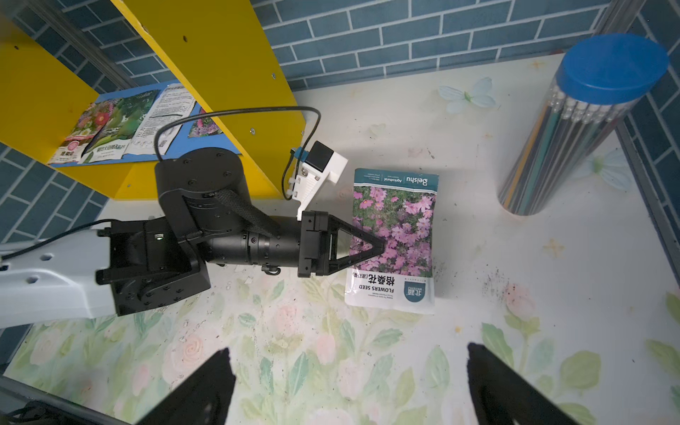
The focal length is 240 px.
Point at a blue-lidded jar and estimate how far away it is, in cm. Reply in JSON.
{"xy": [612, 67], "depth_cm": 20.3}
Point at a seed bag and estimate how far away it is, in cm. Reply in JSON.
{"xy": [390, 281], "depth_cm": 29.6}
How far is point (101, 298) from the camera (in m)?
0.20
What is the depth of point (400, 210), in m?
0.29
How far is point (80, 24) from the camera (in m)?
0.60
